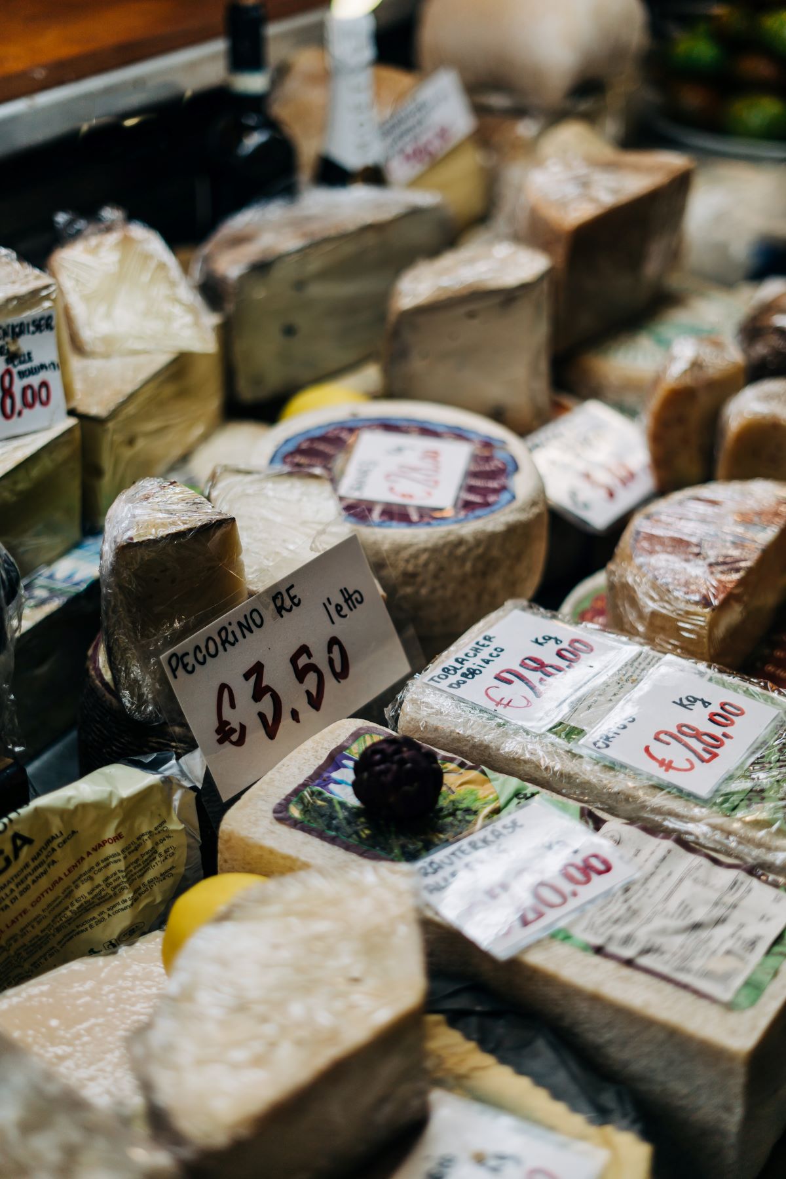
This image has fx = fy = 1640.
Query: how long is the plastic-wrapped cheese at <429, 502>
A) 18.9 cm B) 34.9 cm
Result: A)
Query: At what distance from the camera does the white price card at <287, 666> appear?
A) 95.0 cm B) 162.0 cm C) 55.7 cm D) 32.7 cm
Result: A)
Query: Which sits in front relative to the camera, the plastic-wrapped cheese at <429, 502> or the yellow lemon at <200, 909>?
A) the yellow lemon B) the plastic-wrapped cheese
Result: A)
